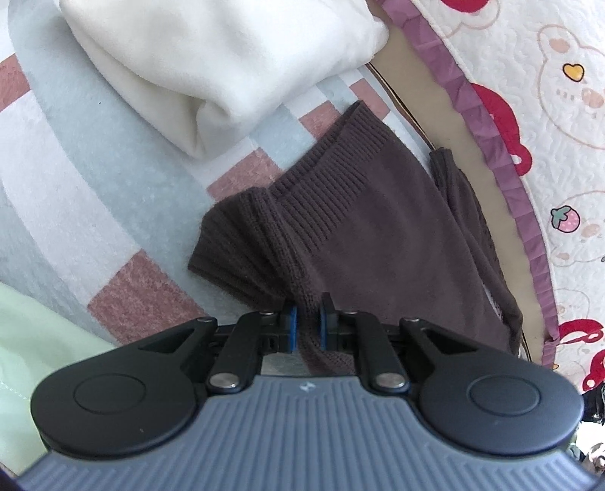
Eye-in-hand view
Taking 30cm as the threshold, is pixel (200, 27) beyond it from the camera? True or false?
False.

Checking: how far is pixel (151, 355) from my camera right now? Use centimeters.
About 6.7cm.

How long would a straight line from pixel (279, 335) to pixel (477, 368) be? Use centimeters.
About 7.2cm.

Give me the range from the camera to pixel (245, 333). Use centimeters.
About 9.0cm.

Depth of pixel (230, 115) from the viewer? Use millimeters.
About 174mm.

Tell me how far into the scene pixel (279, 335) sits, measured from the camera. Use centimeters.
About 10.6cm.

